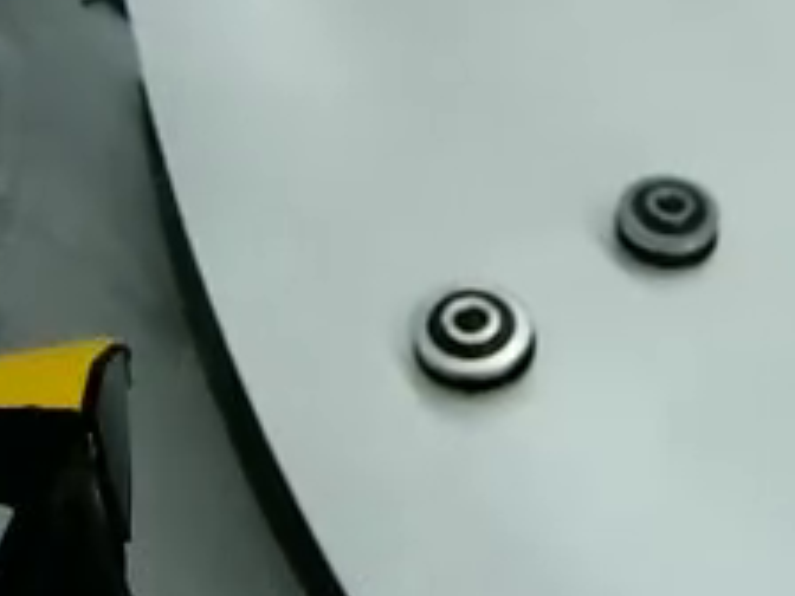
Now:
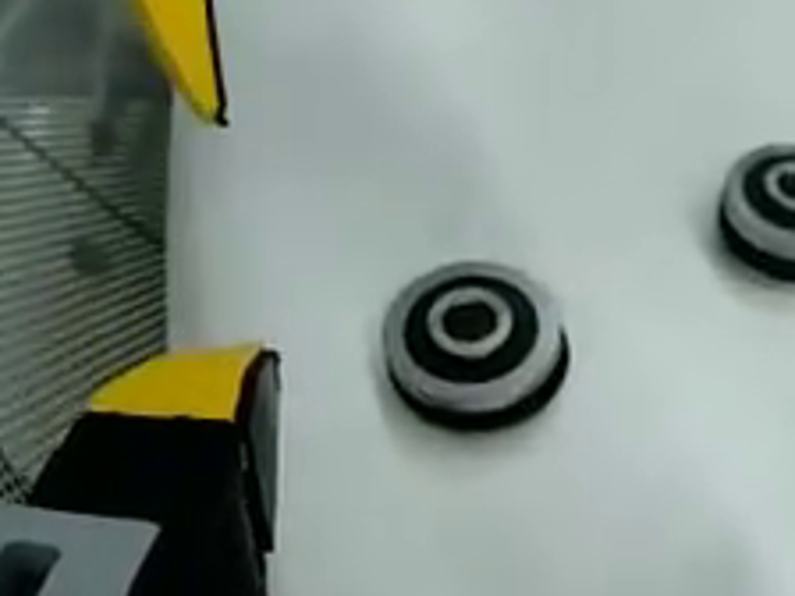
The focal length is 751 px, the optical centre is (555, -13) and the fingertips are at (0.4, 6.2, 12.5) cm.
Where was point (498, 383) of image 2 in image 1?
[491, 359]
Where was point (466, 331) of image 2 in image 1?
[468, 326]
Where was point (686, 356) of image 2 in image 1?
[610, 332]
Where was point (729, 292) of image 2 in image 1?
[630, 279]
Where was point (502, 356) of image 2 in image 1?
[493, 341]
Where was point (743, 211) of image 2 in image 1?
[634, 224]
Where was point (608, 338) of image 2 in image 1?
[555, 324]
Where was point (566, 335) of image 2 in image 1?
[533, 325]
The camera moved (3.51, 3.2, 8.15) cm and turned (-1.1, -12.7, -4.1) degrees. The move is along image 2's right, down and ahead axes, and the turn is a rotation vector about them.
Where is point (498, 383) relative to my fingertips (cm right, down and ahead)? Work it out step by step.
Match in image 1: (491, 359)
Lens distortion: significant, but it mostly cancels in the depth
With the camera's turn undone = (491, 359) rotated by (1.1, 12.7, 4.1) degrees = (632, 342)
Parallax in x = 632 − 498 = 134 px
Pixels from centre = 632 − 555 = 77 px
Depth = (focal length × move right − pixels from centre × move ahead) ÷ parallax = (751 × 3.51 − 77 × 8.15) ÷ 134 = (2636.01 − 627.55) ÷ 134 = 2008.46 ÷ 134 = 15.0 cm
Right of the camera ≈ -1.3 cm
Down from the camera ≈ 8.8 cm
Offset = (right, down, depth) − fingertips = (-1.3, 8.8, 15.0) − (0.4, 6.2, 12.5) = (-1.7, 2.6, 2.5) cm
Between the fingers? no
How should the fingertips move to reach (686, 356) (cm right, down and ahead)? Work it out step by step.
Match in image 1: (610, 332)
Lens distortion: too large to triangulate
Depth ≈ 17.2 cm
Right of the camera ≈ 3.3 cm
Down from the camera ≈ 9.4 cm
Offset = (right, down, depth) − fingertips = (3.3, 9.4, 17.2) − (0.4, 6.2, 12.5) = (2.9, 3.2, 4.7) cm
Between the fingers? no
